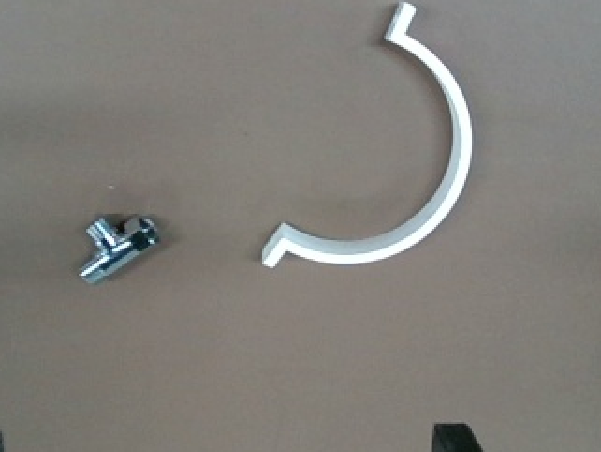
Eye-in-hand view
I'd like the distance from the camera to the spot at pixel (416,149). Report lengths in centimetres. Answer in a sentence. The spot at pixel (416,149) is at a depth of 48.9 centimeters.
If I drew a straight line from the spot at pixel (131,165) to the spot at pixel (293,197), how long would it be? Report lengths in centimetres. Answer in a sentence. Measured point to point, the spot at pixel (131,165) and the spot at pixel (293,197) are 11.1 centimeters apart.
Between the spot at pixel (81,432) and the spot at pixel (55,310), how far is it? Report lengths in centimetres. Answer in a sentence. The vector from the spot at pixel (55,310) to the spot at pixel (81,432) has a length of 9.9 centimeters.
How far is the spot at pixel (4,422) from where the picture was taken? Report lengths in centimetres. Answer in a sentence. The z-distance from the camera to the spot at pixel (4,422) is 54.1 centimeters.
